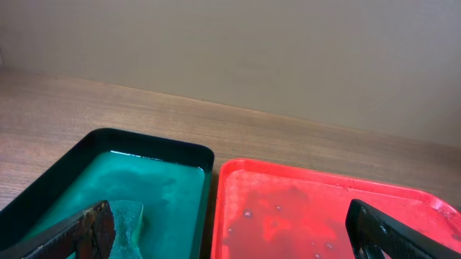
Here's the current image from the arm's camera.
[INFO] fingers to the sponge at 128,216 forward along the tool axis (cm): 12.0
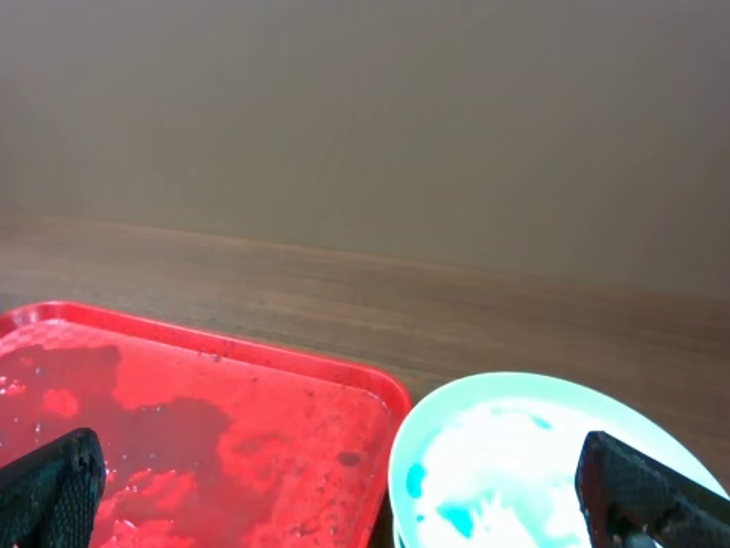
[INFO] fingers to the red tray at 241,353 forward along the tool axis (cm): 29.0
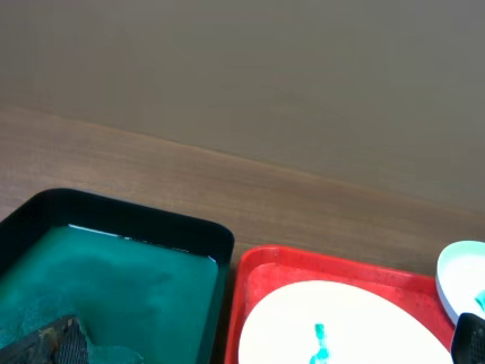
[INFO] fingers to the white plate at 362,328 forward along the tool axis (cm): 18.3
